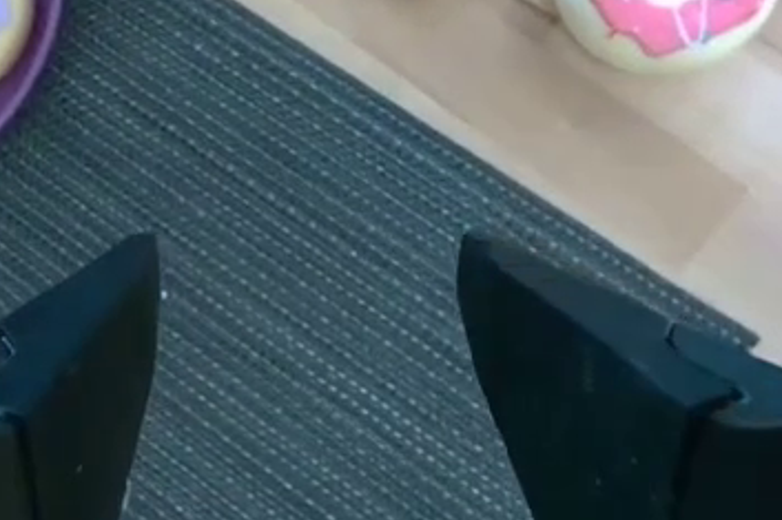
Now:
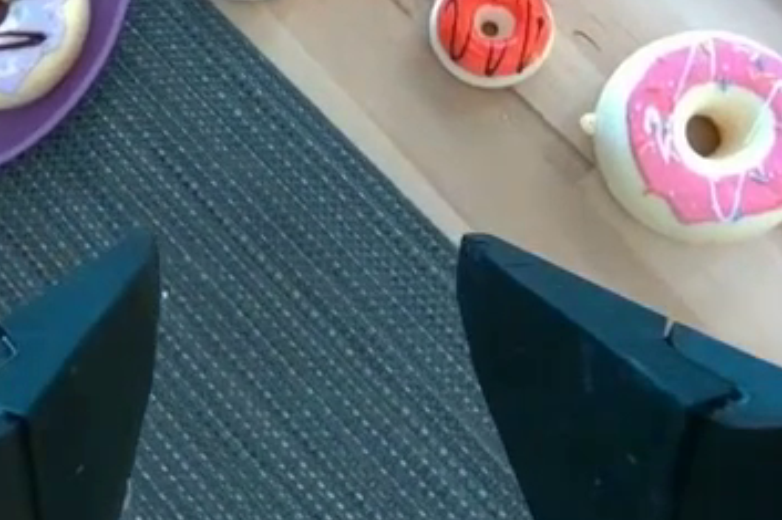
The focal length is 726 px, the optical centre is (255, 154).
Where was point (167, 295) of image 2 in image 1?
[168, 239]
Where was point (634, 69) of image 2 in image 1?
out of view
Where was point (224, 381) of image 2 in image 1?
[241, 306]
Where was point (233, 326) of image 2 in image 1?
[238, 253]
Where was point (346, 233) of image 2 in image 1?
[327, 140]
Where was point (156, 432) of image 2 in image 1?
[187, 367]
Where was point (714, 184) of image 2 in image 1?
[678, 11]
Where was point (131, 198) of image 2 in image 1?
[115, 153]
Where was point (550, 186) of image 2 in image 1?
[519, 51]
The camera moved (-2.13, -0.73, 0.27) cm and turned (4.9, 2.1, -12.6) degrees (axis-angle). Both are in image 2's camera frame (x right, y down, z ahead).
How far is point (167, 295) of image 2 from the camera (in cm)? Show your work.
Same point in image 1: (168, 239)
Lens distortion: small
Corrected for the turn = (168, 239) rotated by (-4.9, -2.1, 12.6) degrees = (116, 278)
Parallax in x = 116 - 167 = -51 px
Pixels from centre = 116 - 255 = -139 px
Depth = (focal length * move right - pixels from centre * move ahead) / parallax = (726 * (-2.13) - (-139) * 0.27) / (-51) = (-1546.38 - (-37.53)) / (-51) = -1508.85 / (-51) = 29.6 cm
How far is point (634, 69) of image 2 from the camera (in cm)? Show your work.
Same point in image 1: out of view, so can't triangulate
Depth by eye ~ 28.5 cm
